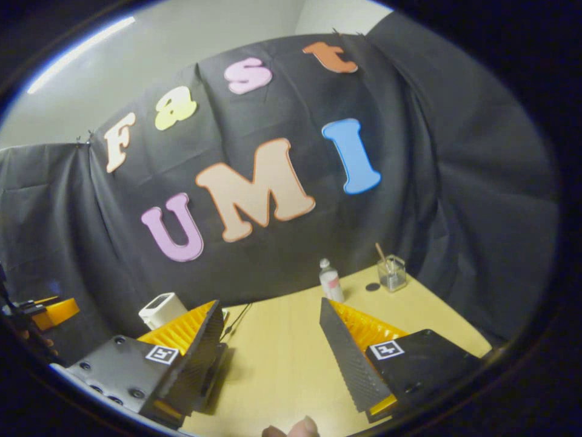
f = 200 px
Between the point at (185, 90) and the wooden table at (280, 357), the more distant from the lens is the point at (185, 90).
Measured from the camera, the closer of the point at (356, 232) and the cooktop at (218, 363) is the cooktop at (218, 363).
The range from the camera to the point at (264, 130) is 62.1 cm.
